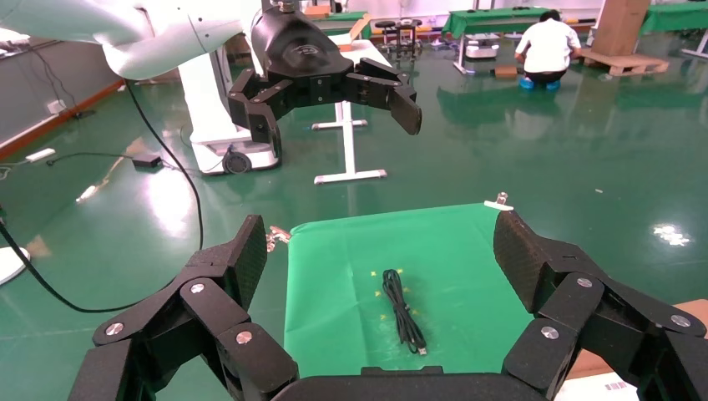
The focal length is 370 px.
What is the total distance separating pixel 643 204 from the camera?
1.547 m

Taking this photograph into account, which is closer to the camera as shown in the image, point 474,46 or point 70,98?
point 70,98

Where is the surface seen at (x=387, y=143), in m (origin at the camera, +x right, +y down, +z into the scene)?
(0.190, -0.372, 2.211)

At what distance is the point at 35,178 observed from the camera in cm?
201.0

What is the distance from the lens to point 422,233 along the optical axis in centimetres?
93.6

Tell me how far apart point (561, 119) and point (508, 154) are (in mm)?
722

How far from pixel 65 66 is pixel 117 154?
164.2 cm

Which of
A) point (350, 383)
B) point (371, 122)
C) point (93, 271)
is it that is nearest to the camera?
point (350, 383)

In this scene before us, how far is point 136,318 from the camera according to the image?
90 mm

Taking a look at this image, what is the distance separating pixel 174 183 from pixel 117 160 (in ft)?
1.861

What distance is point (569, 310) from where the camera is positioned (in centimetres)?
8.8

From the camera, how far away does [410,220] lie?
985 mm

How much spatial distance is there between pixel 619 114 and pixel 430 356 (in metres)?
2.615

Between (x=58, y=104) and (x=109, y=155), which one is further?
(x=58, y=104)

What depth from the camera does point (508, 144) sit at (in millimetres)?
2120

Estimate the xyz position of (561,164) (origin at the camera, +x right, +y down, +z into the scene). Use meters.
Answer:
(1.062, -0.210, 1.876)

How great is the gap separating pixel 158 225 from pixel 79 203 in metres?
0.524

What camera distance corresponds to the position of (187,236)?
1.527m

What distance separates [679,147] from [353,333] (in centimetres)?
230.3

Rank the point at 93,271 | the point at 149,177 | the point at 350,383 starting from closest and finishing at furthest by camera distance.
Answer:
1. the point at 350,383
2. the point at 93,271
3. the point at 149,177

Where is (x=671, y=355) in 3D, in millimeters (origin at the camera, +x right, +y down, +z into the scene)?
(70, 33, 80)

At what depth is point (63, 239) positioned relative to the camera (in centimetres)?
152.7

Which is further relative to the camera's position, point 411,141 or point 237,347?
point 411,141
